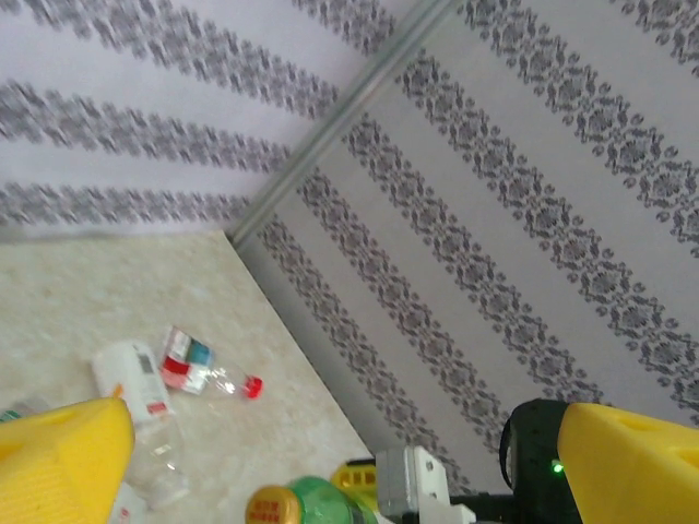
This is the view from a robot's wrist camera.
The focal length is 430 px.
The depth of the point at column 477, row 37 is 640 mm.
How much farther the point at column 97, row 270 is than the point at column 415, row 480 from the camera: 349 mm.
As the crow flies, the point at column 97, row 270 to the point at column 416, row 488 is 550 mm.
Taking depth into account, the point at column 415, row 480 and the point at column 437, row 320 are 473 mm apart.
The image puts the point at column 416, row 488 at a depth of 267 mm.
The nearer to the camera, of the point at column 437, row 320 and the point at column 258, row 285, is the point at column 437, row 320.
